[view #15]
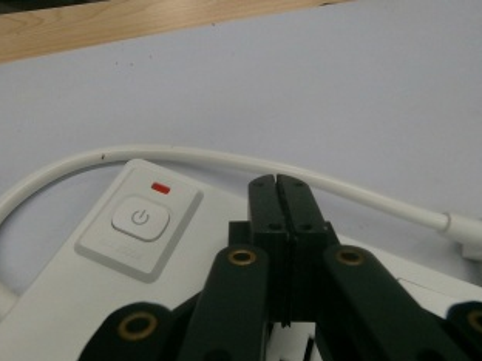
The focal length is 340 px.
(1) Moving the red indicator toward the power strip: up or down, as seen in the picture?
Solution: down
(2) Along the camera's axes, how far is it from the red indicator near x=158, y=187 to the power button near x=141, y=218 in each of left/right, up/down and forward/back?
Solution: left by 0.4 cm, then down by 1.0 cm, then back by 0.8 cm
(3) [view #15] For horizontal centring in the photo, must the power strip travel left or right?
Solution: right
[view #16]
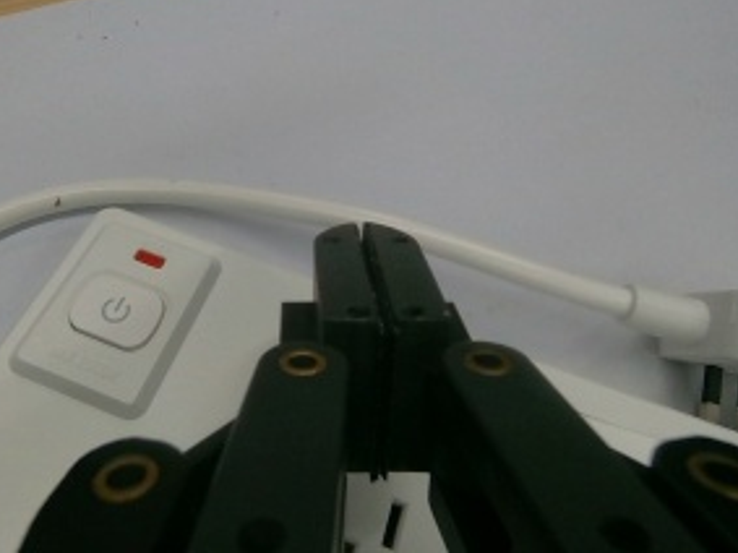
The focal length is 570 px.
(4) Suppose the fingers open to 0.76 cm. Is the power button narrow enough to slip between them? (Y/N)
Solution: N
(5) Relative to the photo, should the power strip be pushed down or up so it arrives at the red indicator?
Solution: up
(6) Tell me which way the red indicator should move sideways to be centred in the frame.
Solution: right
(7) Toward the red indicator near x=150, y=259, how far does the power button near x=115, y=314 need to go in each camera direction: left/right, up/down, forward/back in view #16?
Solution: right by 0.5 cm, then up by 1.1 cm, then forward by 0.8 cm
